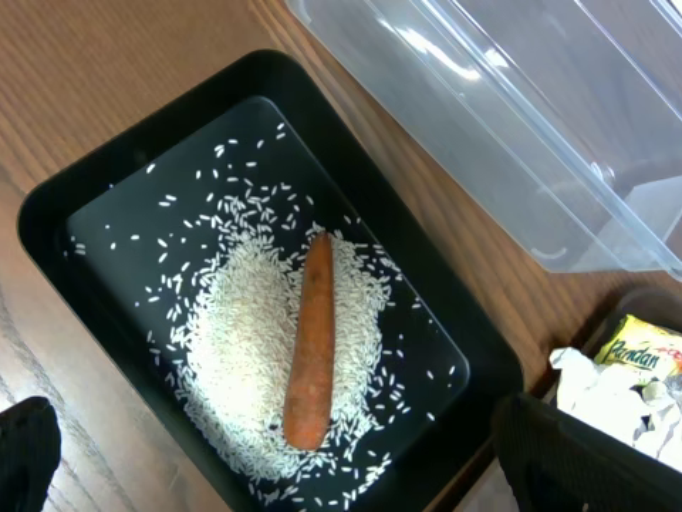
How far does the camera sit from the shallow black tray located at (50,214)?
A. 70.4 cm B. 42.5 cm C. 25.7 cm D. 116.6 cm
C. 25.7 cm
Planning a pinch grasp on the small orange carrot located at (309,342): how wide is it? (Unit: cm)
2.3 cm
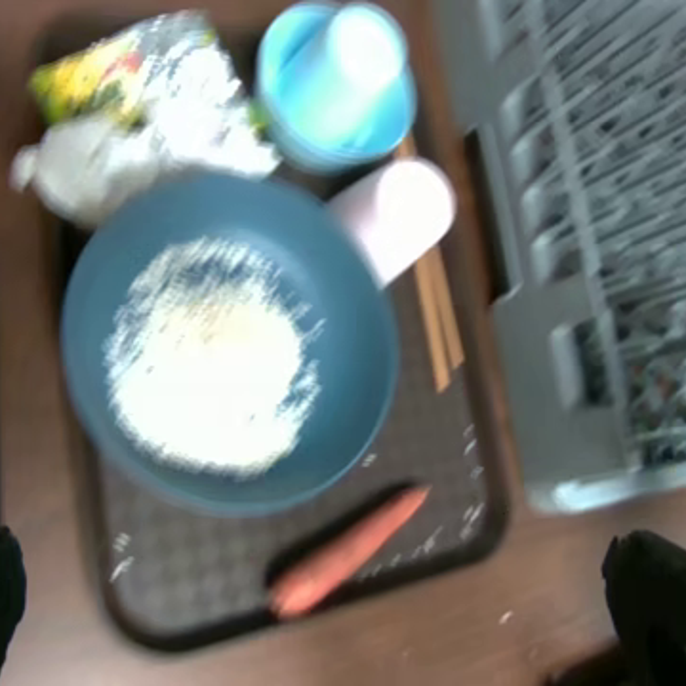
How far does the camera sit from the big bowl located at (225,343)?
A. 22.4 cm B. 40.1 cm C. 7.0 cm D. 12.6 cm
B. 40.1 cm
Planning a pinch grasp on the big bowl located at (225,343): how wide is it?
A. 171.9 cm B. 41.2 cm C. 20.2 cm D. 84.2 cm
C. 20.2 cm
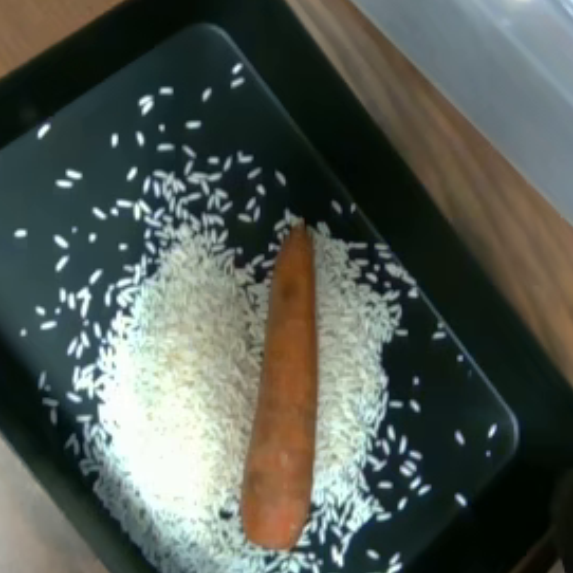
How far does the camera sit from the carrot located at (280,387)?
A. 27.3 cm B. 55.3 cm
A. 27.3 cm
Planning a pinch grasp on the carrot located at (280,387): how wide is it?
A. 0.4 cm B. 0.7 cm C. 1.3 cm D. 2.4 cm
D. 2.4 cm
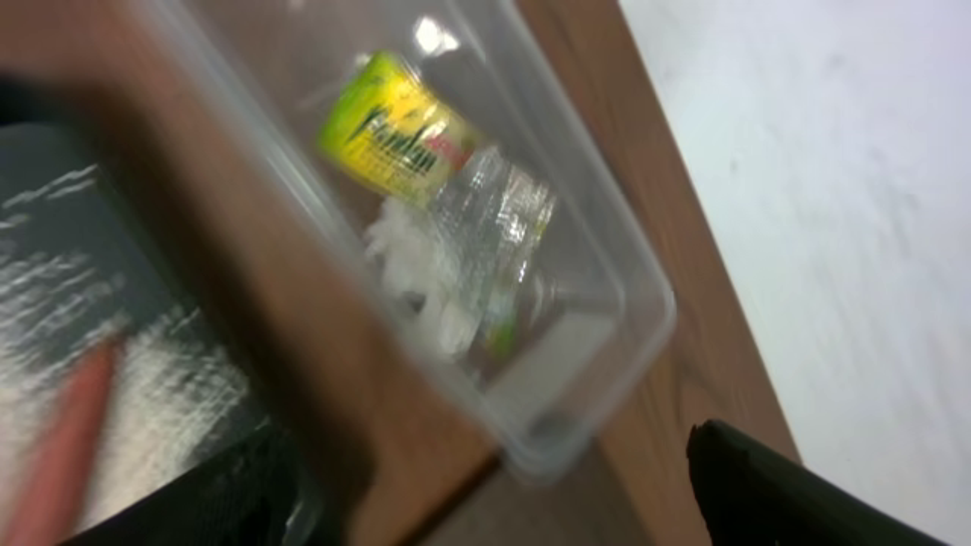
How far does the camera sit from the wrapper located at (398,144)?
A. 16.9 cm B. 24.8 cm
B. 24.8 cm
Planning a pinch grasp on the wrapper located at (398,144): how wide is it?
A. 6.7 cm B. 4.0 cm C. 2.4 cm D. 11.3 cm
A. 6.7 cm
